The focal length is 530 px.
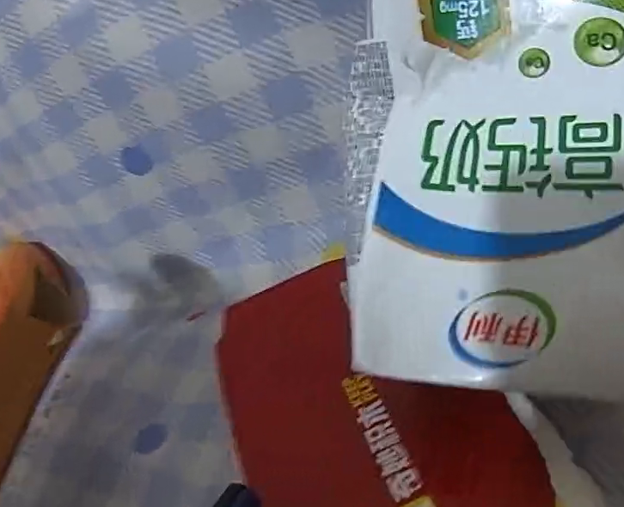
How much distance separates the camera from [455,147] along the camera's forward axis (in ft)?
0.355

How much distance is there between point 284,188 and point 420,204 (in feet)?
0.331

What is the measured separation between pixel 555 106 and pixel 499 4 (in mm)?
27

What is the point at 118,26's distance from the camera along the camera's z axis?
172 mm

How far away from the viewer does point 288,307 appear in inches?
7.21

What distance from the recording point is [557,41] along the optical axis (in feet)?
0.315

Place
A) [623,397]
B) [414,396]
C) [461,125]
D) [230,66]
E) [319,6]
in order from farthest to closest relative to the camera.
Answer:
[230,66], [319,6], [414,396], [461,125], [623,397]

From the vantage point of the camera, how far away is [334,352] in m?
0.156

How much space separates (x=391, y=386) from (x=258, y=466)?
0.044 metres

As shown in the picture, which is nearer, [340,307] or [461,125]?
[461,125]

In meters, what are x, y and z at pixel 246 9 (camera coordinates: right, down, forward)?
(-0.025, -0.078, 0.159)

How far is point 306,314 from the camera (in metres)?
0.175

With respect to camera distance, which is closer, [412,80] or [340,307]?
[412,80]

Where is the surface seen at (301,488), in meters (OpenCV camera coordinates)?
(-0.005, 0.059, 0.126)

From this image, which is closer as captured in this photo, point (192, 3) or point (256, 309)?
point (192, 3)

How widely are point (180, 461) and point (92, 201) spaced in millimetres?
130

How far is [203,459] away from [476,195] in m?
0.117

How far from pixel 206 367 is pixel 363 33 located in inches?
5.16

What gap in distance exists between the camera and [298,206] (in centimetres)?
20.9

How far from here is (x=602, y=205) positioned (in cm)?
9.1

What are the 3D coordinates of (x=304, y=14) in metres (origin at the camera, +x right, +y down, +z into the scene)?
(-0.006, -0.075, 0.155)

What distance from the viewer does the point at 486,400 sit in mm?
121

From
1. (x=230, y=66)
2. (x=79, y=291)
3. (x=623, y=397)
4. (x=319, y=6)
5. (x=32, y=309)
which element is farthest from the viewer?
(x=79, y=291)
